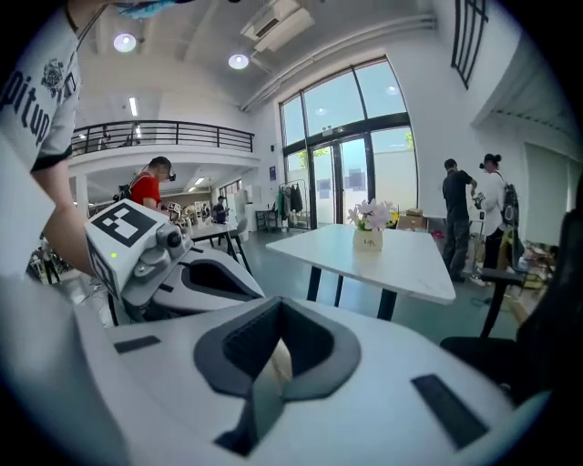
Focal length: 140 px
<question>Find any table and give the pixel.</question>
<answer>391,259</answer>
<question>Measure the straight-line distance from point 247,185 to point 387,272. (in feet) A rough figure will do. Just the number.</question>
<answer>18</answer>
